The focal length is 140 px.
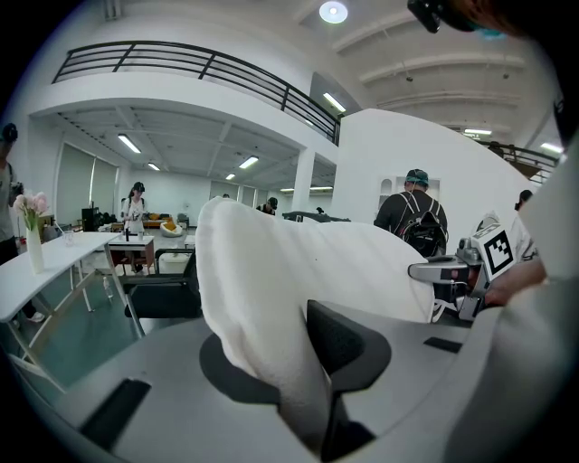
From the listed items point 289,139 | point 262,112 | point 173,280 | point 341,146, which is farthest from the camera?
point 341,146

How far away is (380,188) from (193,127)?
3.750 meters

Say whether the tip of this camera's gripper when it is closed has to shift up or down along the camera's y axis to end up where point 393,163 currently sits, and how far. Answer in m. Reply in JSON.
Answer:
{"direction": "up", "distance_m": 1.223}

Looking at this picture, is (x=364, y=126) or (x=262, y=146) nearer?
(x=364, y=126)

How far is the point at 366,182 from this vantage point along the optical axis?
2.244 metres

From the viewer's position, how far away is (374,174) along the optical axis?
2123 mm

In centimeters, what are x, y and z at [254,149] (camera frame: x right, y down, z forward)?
(-92.4, -211.8, 309.2)

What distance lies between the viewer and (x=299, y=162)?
248.3cm

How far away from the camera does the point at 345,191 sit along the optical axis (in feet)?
8.642

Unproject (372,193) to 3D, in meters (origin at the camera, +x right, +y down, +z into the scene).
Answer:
(1.434, -0.691, 2.163)

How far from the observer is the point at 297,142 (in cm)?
216.9

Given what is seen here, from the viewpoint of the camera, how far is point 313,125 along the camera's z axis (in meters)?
2.481

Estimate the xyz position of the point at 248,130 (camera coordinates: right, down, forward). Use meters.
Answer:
(-0.828, -1.986, 2.221)

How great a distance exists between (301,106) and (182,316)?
354.1 centimetres

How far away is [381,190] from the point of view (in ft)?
6.626

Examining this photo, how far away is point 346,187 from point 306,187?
0.863m

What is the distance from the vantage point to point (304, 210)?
2.583 m

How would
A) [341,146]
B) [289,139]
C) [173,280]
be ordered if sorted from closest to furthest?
1. [173,280]
2. [289,139]
3. [341,146]

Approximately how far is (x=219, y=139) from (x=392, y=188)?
343.7 centimetres

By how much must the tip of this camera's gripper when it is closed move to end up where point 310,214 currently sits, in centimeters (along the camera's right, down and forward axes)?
(25.7, -29.9, 170.7)

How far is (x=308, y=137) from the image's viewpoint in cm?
224.6

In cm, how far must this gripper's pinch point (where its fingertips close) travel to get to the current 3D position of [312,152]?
281.9

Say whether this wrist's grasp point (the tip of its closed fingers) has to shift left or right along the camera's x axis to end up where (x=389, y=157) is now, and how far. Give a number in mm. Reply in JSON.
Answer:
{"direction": "right", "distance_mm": 1680}

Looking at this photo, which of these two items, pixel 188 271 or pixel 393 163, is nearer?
pixel 188 271

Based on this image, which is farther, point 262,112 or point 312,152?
point 312,152

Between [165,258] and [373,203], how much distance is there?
3.086 m

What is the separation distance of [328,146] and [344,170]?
60.7cm
